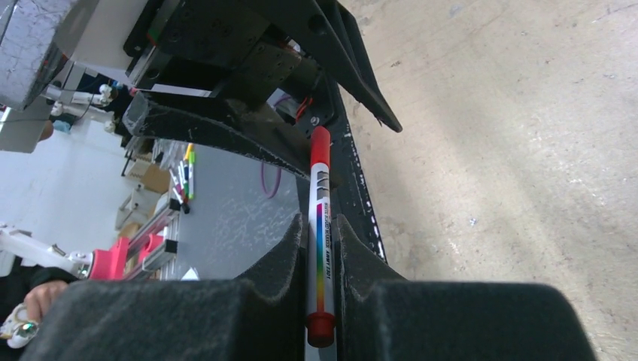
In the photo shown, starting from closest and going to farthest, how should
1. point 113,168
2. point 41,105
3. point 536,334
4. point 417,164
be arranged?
point 536,334 < point 417,164 < point 41,105 < point 113,168

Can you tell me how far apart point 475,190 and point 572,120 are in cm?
9.3

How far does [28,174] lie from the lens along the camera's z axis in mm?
2504

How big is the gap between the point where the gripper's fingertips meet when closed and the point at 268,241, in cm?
36.1

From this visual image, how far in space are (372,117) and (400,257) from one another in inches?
7.29

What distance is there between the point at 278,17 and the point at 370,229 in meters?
0.272

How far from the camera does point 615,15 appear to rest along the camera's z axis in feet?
0.857

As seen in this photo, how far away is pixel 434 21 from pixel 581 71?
0.187 m

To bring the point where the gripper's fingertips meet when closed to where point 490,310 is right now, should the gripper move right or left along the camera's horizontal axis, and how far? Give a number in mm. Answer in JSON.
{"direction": "right", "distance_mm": 19}

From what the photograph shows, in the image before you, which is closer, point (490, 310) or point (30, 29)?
point (490, 310)

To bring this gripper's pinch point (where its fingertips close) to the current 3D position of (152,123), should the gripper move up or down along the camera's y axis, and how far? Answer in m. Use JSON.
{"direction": "up", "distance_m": 0.055}

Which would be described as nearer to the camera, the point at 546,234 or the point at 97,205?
the point at 546,234

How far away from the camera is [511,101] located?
11.85 inches

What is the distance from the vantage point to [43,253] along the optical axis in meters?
0.819

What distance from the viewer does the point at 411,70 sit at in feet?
1.314

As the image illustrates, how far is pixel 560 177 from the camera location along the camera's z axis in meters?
0.254

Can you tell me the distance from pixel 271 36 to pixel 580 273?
0.854ft

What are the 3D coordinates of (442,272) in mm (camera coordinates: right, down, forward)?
(108, 80, 299)

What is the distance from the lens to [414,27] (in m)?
0.418

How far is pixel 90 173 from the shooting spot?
2780mm

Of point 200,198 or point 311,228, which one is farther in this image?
point 200,198

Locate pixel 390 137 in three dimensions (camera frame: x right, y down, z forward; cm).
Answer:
(7.9, -5.8, 39.2)

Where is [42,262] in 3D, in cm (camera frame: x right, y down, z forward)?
(-71.7, 19.5, 81.7)

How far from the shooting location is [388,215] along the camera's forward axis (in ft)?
1.185

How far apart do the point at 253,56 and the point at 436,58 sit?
27.4 centimetres

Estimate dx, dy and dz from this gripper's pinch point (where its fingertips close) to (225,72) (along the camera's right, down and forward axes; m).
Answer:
(-0.053, -0.088, 0.031)

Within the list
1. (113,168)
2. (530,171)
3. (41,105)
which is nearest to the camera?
(530,171)
